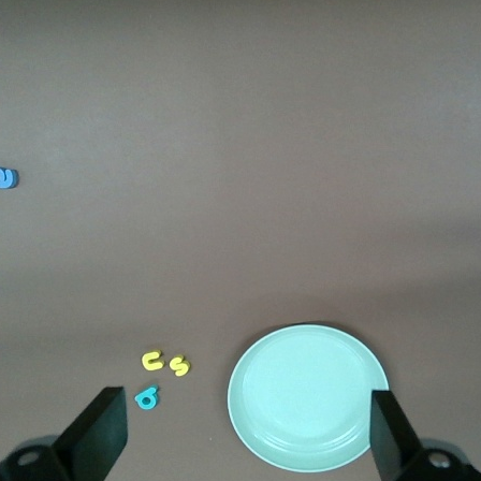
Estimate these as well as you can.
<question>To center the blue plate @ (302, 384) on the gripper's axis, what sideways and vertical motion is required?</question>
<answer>Right by 0.043 m, then down by 0.155 m.</answer>
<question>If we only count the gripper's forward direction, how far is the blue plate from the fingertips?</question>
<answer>0.346 m.</answer>
